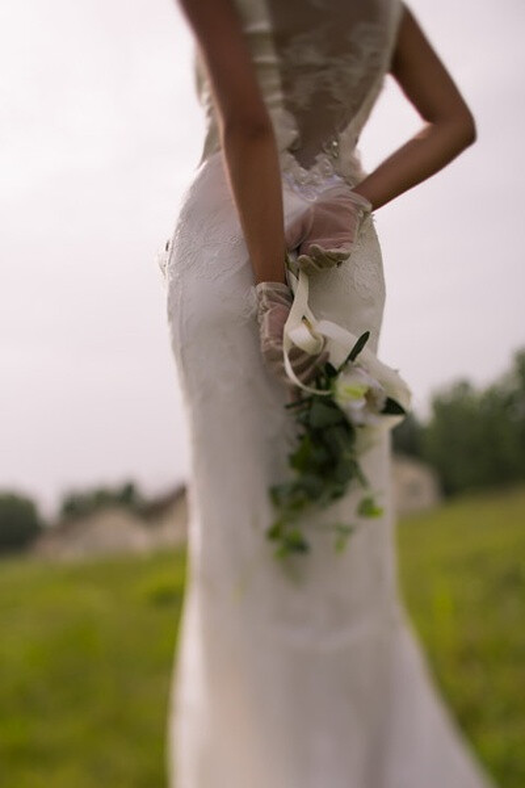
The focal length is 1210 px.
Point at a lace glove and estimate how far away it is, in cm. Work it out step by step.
Position in the image: (274, 331)
Endpoints: (261, 283), (303, 382)
Apparent span = sqrt((303 - 261)**2 + (382 - 283)**2) = 108 px
Physical span ~ 17.6 cm
Distance = focal length * physical span / apparent span = 1210 * 17.6 / 108 = 197.2 cm
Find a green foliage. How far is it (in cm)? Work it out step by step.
Position in the image: (319, 465)
Endpoints: (301, 552), (366, 331)
Apparent span = sqrt((366 - 301)**2 + (552 - 331)**2) = 230 px
Physical span ~ 40.3 cm
Distance = focal length * physical span / apparent span = 1210 * 40.3 / 230 = 212.0 cm
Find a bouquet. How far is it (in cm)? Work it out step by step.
Position in the image: (330, 423)
Endpoints: (303, 268), (306, 552)
Apparent span = sqrt((306 - 303)**2 + (552 - 268)**2) = 284 px
Physical span ~ 46.4 cm
Distance = focal length * physical span / apparent span = 1210 * 46.4 / 284 = 197.7 cm
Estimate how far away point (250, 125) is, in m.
1.895
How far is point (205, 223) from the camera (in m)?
2.085
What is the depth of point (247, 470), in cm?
221.5
